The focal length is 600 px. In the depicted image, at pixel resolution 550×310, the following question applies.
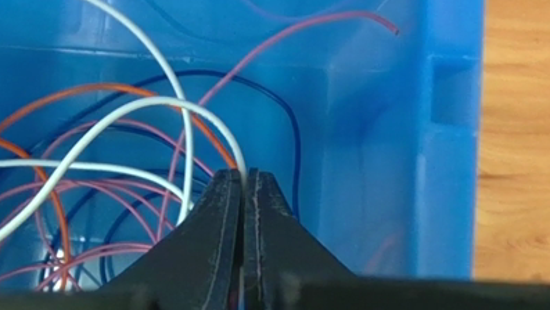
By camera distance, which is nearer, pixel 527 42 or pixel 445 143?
pixel 445 143

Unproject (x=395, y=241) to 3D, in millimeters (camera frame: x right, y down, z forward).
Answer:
(24, 17, 121)

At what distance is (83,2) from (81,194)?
78 mm

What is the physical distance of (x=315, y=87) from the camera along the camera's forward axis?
8.42 inches

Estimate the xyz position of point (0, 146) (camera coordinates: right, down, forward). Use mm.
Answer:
(-94, -3, 199)

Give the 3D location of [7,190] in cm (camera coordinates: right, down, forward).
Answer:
(-9.4, 1.2, 20.4)

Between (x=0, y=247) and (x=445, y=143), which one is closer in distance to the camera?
(x=445, y=143)

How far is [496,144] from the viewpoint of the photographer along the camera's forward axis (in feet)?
0.729

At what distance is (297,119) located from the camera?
214 millimetres

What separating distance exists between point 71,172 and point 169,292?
14.3cm

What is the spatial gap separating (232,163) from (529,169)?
0.357 feet

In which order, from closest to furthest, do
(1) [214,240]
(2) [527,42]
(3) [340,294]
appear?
(3) [340,294], (1) [214,240], (2) [527,42]

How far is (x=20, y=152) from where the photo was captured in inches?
7.98

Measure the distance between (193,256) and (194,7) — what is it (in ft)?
0.264

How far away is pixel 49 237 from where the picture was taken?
0.204 meters

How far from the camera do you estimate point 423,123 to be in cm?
10.8

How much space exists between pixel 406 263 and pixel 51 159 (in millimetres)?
135

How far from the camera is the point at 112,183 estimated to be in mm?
205

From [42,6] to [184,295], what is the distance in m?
0.114

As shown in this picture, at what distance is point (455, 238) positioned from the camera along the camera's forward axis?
0.356 ft

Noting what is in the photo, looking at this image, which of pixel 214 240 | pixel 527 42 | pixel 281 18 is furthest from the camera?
pixel 527 42

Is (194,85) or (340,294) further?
(194,85)

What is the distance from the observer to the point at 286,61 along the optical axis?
0.679 ft
